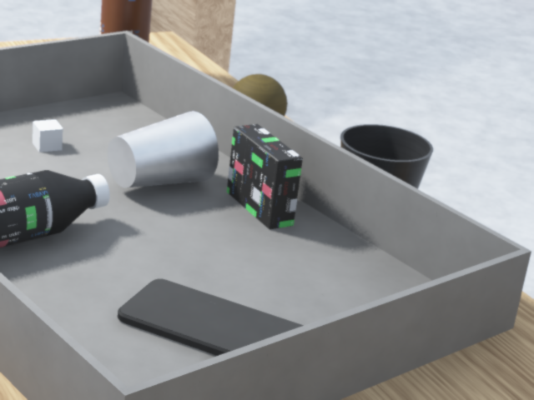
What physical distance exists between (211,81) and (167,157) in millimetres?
159

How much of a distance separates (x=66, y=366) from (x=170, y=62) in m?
0.587

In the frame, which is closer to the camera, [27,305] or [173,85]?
[27,305]

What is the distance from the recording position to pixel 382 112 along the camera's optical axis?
125.68 inches

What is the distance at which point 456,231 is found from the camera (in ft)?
3.377

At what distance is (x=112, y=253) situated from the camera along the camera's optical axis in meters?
1.041

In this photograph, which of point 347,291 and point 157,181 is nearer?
point 347,291

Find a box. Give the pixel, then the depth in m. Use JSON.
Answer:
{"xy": [264, 176], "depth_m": 1.112}

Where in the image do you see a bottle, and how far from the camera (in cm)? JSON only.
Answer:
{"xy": [46, 203], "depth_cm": 102.0}

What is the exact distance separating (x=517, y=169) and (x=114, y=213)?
6.496ft

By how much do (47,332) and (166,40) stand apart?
857 mm

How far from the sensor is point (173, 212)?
1.127 metres

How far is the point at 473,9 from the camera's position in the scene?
423.0cm

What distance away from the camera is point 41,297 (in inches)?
37.86

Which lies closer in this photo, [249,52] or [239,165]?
[239,165]

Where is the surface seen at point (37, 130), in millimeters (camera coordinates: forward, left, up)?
(1213, 234, 71)

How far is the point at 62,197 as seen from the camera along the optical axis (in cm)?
103.0

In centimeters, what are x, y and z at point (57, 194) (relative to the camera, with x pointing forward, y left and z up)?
(102.8, 18.1, 0.5)

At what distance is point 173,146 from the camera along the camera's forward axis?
44.66 inches
